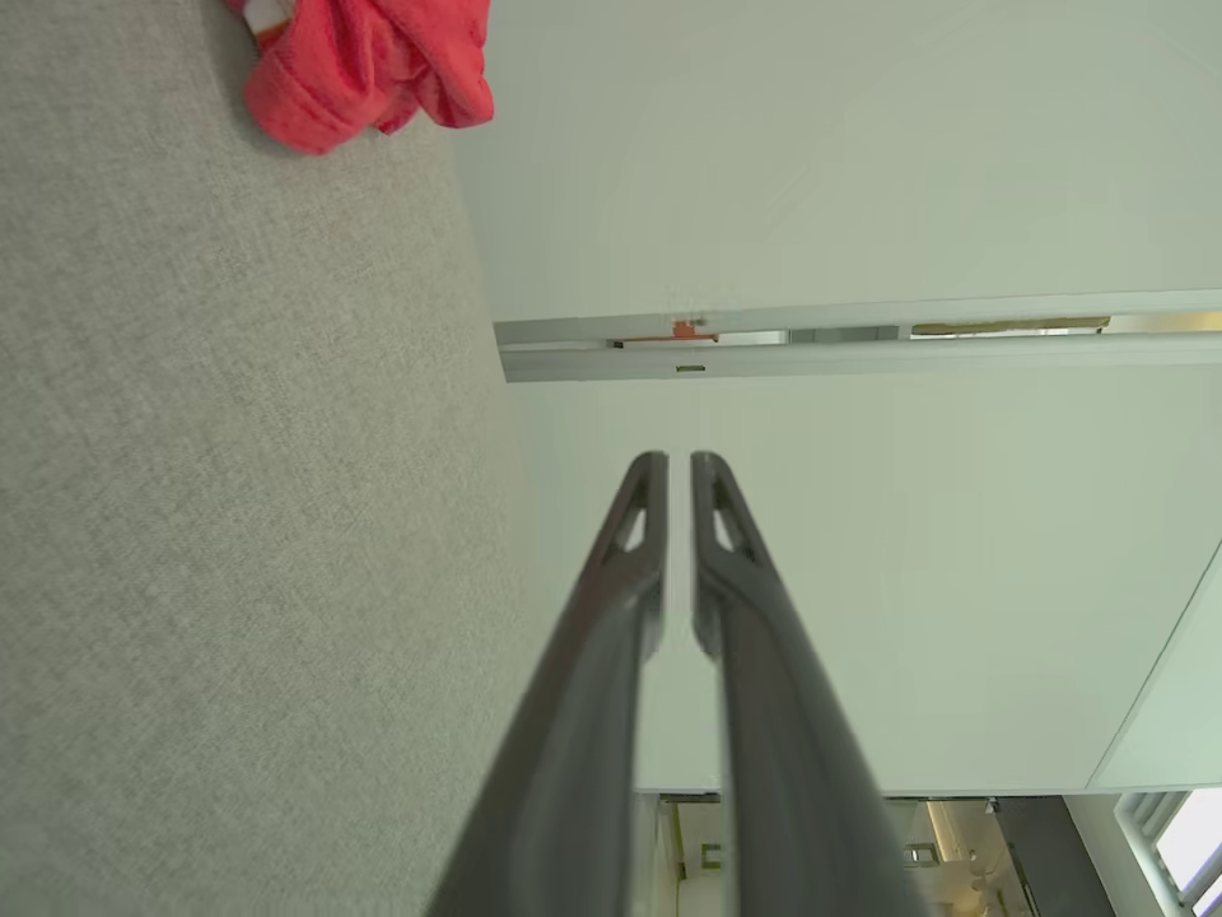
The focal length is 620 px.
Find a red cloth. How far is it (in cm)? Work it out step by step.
Location: (373, 59)
Opposite edges: (251, 77), (483, 77)
Size in pixels = 483 - 251 = 232 px
Real size ~ 8.0 cm
Depth = focal length * real size / size in pixels = 620 * 8.0 / 232 = 21.4 cm
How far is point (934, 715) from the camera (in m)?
1.137
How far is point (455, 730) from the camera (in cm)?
31.7
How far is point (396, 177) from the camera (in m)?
0.284
